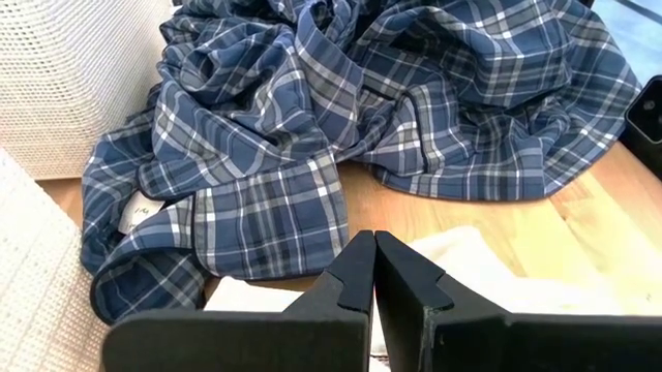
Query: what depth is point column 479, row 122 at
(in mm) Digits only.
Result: 337
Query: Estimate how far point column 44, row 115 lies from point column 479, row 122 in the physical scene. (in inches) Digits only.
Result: 16.3
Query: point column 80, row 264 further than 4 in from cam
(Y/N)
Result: Y
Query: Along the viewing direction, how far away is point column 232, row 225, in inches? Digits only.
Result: 9.8
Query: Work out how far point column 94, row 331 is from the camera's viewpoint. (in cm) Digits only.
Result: 23.7
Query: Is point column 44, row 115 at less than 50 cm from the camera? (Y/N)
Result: Y
